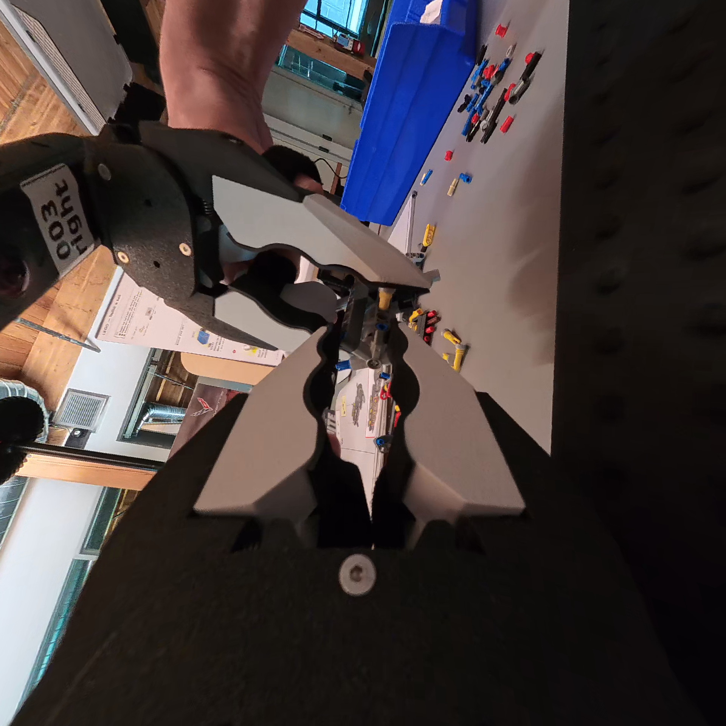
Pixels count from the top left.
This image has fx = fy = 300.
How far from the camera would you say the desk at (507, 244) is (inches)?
7.9 inches
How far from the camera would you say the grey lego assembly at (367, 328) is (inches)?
5.9 inches
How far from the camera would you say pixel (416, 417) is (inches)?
3.3 inches
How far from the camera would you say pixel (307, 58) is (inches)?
186.1 inches
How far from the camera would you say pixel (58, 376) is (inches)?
128.9 inches
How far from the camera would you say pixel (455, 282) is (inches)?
10.3 inches
